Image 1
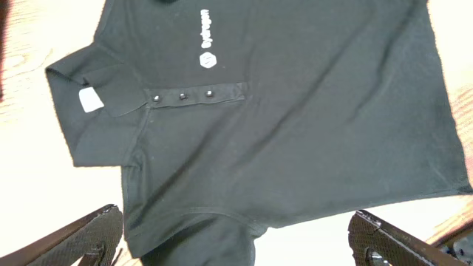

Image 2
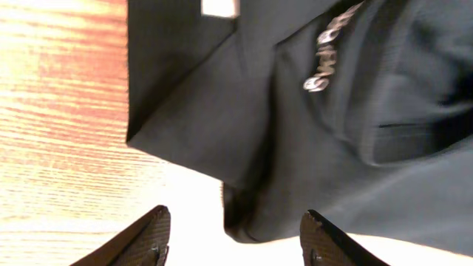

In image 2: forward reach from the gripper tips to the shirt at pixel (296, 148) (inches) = 2.7
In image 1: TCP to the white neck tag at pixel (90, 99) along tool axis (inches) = 9.8
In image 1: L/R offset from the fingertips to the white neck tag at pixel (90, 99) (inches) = left: 8.1
